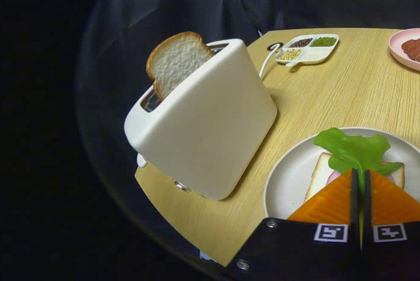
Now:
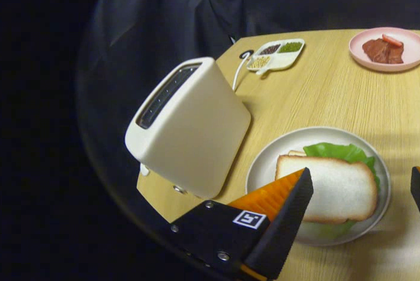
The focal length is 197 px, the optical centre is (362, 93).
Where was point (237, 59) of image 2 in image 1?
[265, 50]
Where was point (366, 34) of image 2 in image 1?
[406, 34]
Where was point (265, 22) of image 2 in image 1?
[295, 17]
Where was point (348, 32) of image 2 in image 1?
[385, 31]
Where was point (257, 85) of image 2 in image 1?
[285, 78]
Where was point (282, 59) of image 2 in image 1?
[315, 53]
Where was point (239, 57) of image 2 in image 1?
[266, 49]
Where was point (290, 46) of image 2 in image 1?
[323, 40]
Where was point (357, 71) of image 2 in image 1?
[397, 71]
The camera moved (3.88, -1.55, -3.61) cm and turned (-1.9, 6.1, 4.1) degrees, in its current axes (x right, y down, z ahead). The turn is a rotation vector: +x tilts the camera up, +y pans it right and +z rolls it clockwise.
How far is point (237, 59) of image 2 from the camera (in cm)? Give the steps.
In image 1: (265, 50)
Lens distortion: too large to triangulate
Depth by eye ≈ 55.0 cm
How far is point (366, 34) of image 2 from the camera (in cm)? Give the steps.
In image 1: (406, 34)
Lens distortion: too large to triangulate
Depth by eye ≈ 54.9 cm
